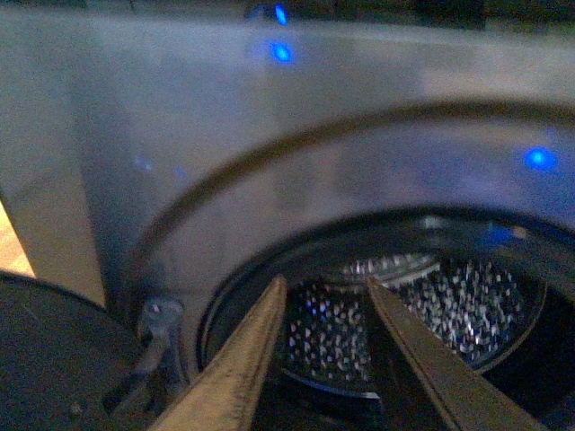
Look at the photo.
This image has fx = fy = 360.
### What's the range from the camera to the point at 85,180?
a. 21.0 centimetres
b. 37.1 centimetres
a

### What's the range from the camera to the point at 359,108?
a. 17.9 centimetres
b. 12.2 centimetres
a

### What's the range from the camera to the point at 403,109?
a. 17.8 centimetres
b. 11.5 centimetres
a

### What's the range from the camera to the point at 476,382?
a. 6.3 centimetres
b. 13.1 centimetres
a

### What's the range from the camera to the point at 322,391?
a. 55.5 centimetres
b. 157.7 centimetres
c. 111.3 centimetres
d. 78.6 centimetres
a

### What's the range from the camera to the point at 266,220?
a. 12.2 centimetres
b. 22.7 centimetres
b

